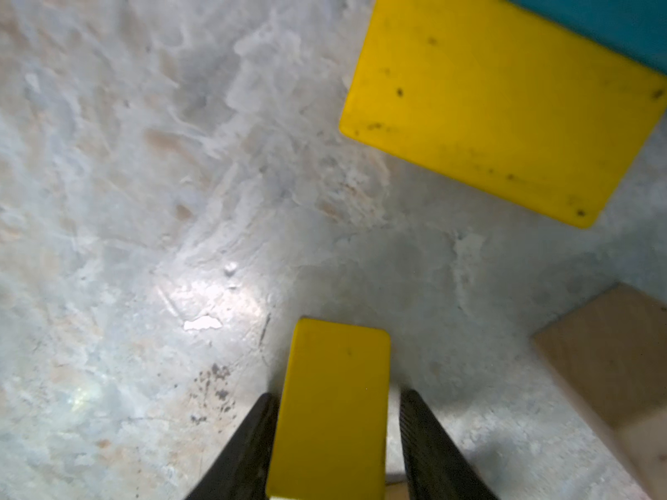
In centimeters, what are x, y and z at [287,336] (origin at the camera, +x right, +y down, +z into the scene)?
(-1.5, 2.5, 8.8)

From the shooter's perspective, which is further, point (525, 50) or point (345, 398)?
point (345, 398)

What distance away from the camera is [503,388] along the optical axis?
0.10 m

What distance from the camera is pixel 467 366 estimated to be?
92 mm

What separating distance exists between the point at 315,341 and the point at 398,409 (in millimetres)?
41

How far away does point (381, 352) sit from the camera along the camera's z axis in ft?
0.28

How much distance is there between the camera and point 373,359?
0.08 meters

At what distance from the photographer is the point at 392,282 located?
83 millimetres

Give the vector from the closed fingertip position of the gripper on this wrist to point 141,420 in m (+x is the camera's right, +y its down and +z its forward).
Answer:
(-0.068, 0.007, 0.003)

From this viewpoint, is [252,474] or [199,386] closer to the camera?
[252,474]

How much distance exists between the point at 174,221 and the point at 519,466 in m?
0.14

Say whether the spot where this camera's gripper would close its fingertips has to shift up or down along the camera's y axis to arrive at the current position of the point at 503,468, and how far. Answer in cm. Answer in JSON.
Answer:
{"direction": "down", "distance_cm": 2.7}

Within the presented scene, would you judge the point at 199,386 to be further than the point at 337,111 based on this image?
Yes

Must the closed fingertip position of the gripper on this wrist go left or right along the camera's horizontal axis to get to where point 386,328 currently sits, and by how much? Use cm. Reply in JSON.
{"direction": "right", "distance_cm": 1.7}

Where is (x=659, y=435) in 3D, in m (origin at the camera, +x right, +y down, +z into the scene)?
(0.068, 0.036, 0.060)

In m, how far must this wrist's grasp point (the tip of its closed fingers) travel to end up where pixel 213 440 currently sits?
0.05

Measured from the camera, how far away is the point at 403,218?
7.7 centimetres

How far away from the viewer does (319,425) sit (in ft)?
0.25

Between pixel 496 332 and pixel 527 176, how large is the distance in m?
0.05

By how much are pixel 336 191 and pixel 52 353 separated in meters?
0.10

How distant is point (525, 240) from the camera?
7.9 cm

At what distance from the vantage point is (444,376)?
0.09 m

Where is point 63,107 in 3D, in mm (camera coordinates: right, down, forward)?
(-66, -32, 67)

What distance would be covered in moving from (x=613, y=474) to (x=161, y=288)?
0.568 feet

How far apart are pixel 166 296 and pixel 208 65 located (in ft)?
0.20
